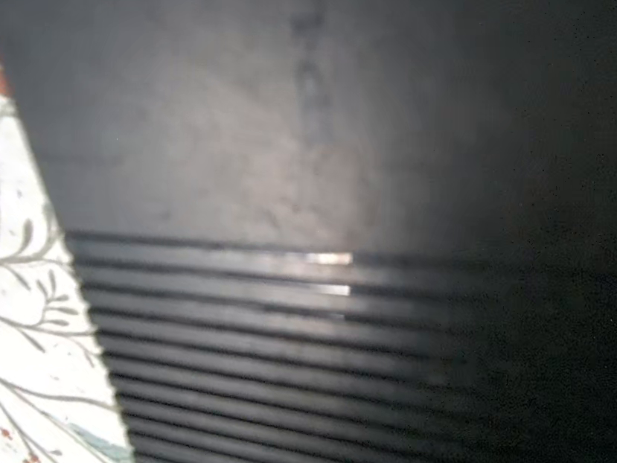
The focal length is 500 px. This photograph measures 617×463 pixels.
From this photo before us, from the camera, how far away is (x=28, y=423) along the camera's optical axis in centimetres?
13.5

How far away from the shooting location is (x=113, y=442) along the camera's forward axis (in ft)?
0.405

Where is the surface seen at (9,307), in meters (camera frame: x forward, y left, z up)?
(0.116, 0.065, -0.016)

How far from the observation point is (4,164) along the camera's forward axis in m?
0.098

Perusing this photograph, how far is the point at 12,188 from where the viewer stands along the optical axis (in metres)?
0.100

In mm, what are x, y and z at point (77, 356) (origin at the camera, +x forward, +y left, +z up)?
(114, 50, -26)

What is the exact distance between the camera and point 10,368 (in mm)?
127

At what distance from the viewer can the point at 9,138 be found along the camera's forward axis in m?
0.094

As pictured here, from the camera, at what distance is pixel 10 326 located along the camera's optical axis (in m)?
0.119

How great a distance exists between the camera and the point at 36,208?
0.099 metres

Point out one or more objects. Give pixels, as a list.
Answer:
- switch (402, 208)
